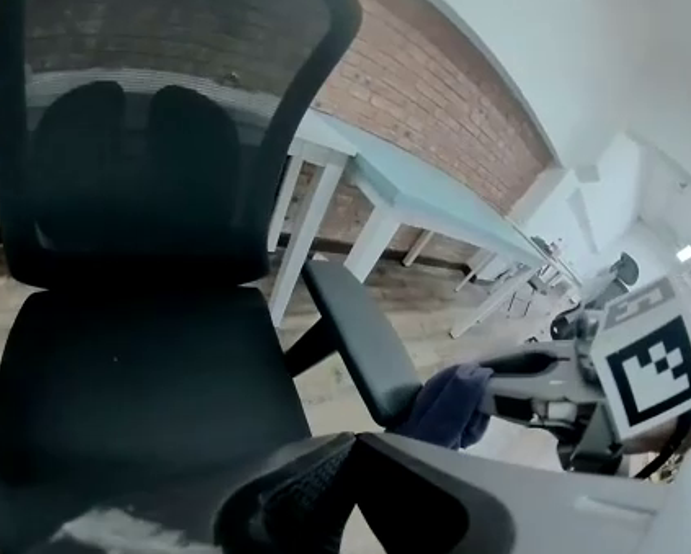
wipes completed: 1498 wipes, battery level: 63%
**Question:** Could you figure out which of the spot at pixel [544, 281] and the spot at pixel [410, 169] is farther away?
**Answer:** the spot at pixel [544, 281]

**Question:** Which is the more faraway one, the spot at pixel [355, 272] or the spot at pixel [291, 285]?
**Answer:** the spot at pixel [291, 285]

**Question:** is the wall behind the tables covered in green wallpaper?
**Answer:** no, it's brick

**Question:** Give me the range from the camera to the spot at pixel [231, 193]. Roughly is fine. Write numbers in words.
**Answer:** thirty-five centimetres

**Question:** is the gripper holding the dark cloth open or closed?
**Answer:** it's closed on the cloth.

**Question:** does the camera sit more than 30 centimetres from the cloth at [446, 407]
Yes or no?
**Answer:** no

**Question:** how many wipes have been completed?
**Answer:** 1498 wipes

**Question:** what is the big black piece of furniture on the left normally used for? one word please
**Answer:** sitting

